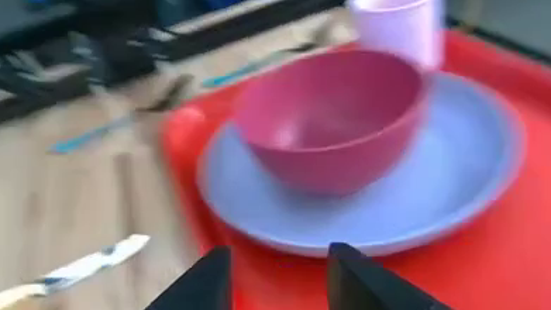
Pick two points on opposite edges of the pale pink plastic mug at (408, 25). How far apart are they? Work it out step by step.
Physical span ≈ 8.7 cm
Edges: (355, 25), (443, 25)
Apparent span = 443 - 355 = 88 px
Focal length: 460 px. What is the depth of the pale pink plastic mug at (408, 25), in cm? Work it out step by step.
Depth = focal length · physical span / apparent span = 460 · 8.7 / 88 = 45.5 cm
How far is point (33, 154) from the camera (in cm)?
60.8
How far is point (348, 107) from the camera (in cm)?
40.8
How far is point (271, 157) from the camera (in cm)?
32.2
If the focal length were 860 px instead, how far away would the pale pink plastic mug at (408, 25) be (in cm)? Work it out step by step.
Depth = focal length · physical span / apparent span = 860 · 8.7 / 88 = 85.0 cm
